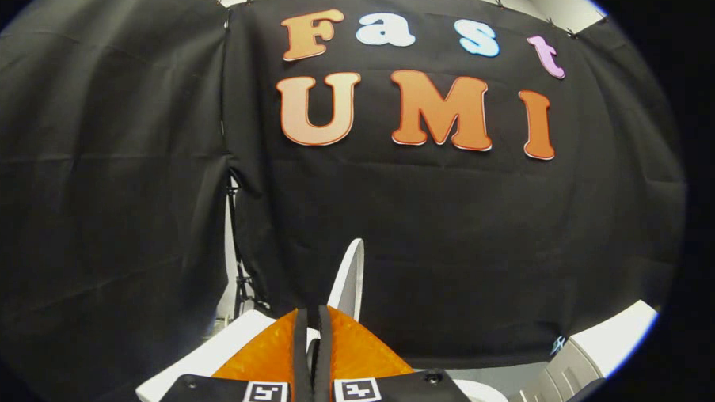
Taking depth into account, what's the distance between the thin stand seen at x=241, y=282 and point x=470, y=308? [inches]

Around 48.0 inches.

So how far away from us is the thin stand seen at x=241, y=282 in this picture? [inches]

Around 49.2 inches.

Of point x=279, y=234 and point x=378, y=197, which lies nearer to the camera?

Point x=378, y=197.

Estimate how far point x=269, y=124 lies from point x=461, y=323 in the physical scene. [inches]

Around 56.5 inches.

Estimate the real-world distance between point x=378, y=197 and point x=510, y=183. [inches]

Around 22.7 inches.

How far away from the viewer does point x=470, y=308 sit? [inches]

Around 40.5 inches.

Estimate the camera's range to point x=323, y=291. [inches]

Around 47.8 inches.

